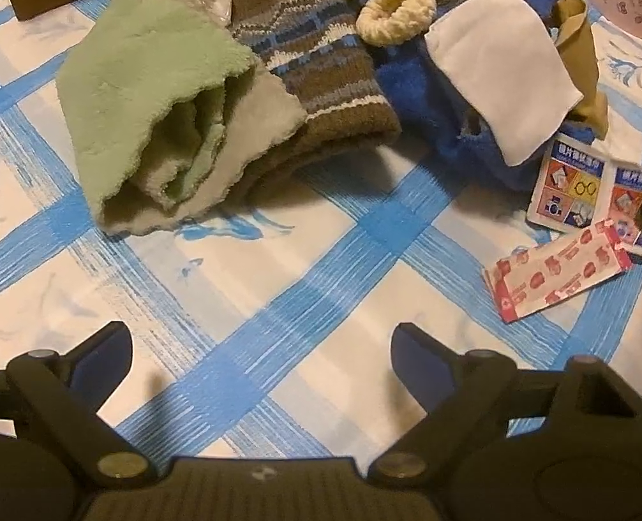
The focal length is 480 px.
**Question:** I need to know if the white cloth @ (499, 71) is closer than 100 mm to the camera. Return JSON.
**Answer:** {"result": false}

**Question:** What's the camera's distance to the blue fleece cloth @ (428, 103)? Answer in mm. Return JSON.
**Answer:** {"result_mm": 215}

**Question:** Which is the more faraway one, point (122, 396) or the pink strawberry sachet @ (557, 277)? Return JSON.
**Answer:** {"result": "pink strawberry sachet @ (557, 277)"}

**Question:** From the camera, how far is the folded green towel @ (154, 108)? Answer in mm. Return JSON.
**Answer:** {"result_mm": 188}

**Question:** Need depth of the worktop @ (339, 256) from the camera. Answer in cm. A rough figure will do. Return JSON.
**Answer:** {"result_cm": 22}

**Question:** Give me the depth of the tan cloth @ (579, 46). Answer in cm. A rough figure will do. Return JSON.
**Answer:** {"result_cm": 23}

